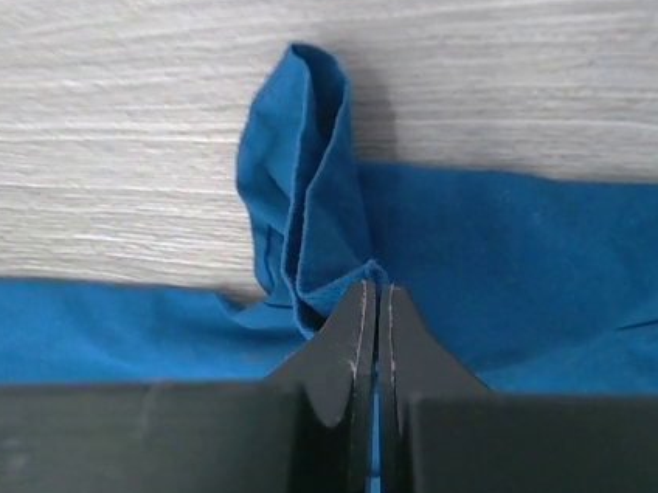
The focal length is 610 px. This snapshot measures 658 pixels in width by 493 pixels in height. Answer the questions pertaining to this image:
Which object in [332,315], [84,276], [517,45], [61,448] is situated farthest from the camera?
[84,276]

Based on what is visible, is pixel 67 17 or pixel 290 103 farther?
pixel 67 17

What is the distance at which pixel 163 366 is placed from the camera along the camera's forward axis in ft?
0.966

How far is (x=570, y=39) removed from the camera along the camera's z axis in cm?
21.1

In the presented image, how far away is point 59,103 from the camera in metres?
0.308

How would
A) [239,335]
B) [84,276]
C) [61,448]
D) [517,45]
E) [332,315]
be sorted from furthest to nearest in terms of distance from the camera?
1. [84,276]
2. [239,335]
3. [517,45]
4. [332,315]
5. [61,448]

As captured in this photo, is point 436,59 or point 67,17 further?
point 67,17

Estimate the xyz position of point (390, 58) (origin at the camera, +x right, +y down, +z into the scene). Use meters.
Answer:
(0.025, -0.075, 0.239)

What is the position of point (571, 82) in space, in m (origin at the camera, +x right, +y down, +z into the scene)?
(0.089, -0.060, 0.212)

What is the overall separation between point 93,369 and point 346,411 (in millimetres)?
271

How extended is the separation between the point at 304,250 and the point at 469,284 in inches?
2.66

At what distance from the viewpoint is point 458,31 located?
8.94 inches

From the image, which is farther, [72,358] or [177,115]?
[72,358]

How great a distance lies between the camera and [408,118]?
0.238 m

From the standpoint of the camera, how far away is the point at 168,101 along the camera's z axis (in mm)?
283

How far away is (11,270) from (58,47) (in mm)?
117

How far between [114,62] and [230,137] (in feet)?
0.238

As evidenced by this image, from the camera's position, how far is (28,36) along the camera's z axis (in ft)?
1.026

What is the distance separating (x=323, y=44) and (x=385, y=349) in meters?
0.181

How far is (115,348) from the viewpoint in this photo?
306 mm

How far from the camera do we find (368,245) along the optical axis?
24.0 cm

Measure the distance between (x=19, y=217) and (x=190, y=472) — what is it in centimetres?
33.0

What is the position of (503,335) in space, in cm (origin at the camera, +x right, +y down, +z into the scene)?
(6.8, 3.4, 23.0)
